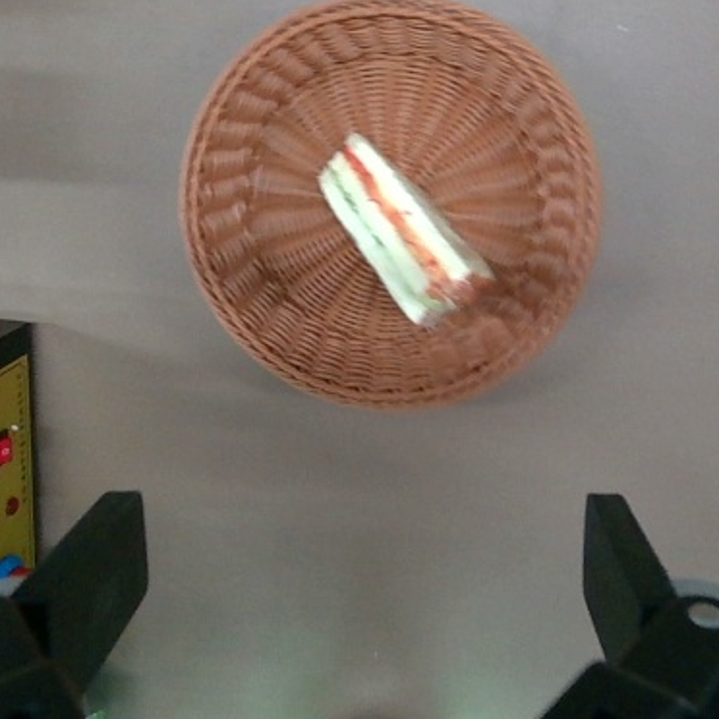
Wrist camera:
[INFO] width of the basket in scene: 29.0cm
